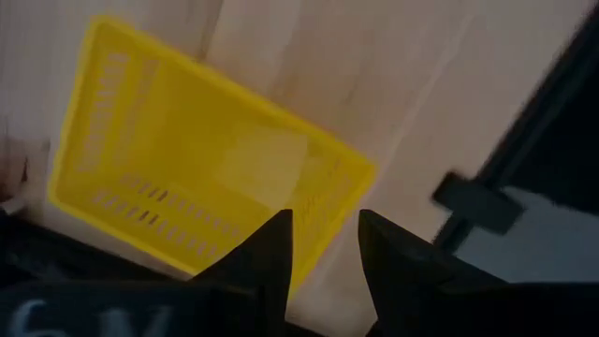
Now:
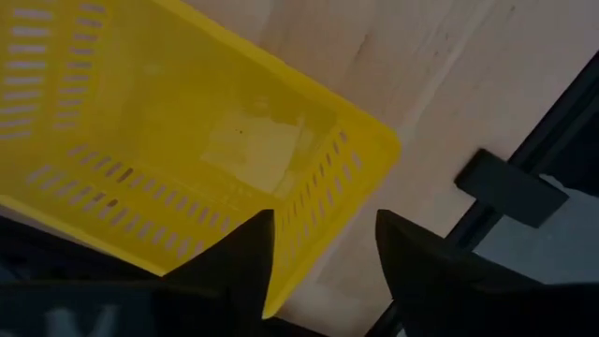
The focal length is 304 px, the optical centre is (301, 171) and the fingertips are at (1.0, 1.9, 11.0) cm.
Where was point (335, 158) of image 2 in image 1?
[326, 182]
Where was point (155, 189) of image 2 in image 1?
[183, 207]
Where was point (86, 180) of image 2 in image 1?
[131, 200]
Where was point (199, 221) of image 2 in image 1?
[223, 231]
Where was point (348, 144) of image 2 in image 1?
[337, 171]
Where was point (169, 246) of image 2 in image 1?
[200, 251]
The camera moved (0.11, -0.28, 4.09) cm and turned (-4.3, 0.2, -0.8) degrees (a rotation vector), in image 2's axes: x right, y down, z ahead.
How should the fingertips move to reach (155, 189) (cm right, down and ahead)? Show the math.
Same point in image 1: (183, 207)
Lens distortion: small
Corrected for the turn = (183, 207) rotated by (4.3, -0.2, 0.8) degrees = (182, 182)
Shift in x = 182 − 155 = 27 px
Pixels from centre = 182 − 301 = -119 px
Depth = (focal length × move right − pixels from centre × move ahead) / shift = (304 × 0.11 − (-119) × 4.09) / 27 = (33.44 − (-486.71)) / 27 = 520.15 / 27 = 19.3 cm
Right of the camera = (x − centre x) × depth / focal length = (155 − 301) × 19.3 / 304 = -9.3 cm
Down from the camera = (y − centre y) × depth / focal length = (189 − 171) × 19.3 / 304 = 1.1 cm
From the fingertips = (right, down, depth) − fingertips = (-9.3, 1.1, 19.3) − (1.0, 1.9, 11.0) = (-10.3, -0.8, 8.3) cm
Between the fingers? no
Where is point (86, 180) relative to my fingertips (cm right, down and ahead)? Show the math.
Same point in image 1: (131, 200)
Lens distortion: small
Corrected for the turn = (131, 200) rotated by (4.3, -0.2, 0.8) degrees = (130, 175)
Shift in x = 130 − 86 = 44 px
Pixels from centre = 130 − 301 = -171 px
Depth = (focal length × move right − pixels from centre × move ahead) / shift = (304 × 0.11 − (-171) × 4.09) / 44 = (33.44 − (-699.39)) / 44 = 732.83 / 44 = 16.7 cm
Right of the camera ≈ -12.0 cm
Down from the camera ≈ 0.5 cm
From the fingertips = (right, down, depth) − fingertips = (-12.0, 0.5, 16.7) − (1.0, 1.9, 11.0) = (-13.0, -1.4, 5.7) cm
Between the fingers? no
